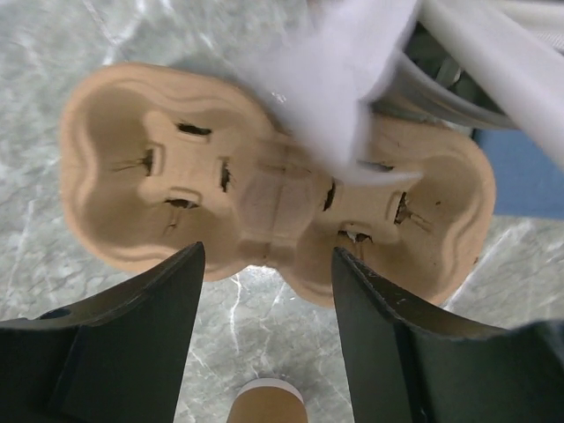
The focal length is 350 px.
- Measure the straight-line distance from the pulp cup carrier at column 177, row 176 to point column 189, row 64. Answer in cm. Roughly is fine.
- Approximately 7cm.
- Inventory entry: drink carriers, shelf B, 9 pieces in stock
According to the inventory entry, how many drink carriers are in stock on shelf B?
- The entry lists 9 pieces in stock.
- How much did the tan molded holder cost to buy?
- The photo gives no way to tell what the holder cost.
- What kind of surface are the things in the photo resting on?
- They are resting on a grey, mottled surface that looks a bit like stone.
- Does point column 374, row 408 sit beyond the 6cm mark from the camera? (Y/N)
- Y.
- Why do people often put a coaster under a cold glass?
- A coaster catches the moisture that drips off the glass, so the table isn't marked.
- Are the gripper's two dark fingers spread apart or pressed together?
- spread apart
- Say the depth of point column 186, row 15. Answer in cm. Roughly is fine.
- Around 21cm.
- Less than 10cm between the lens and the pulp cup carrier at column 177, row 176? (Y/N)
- N.
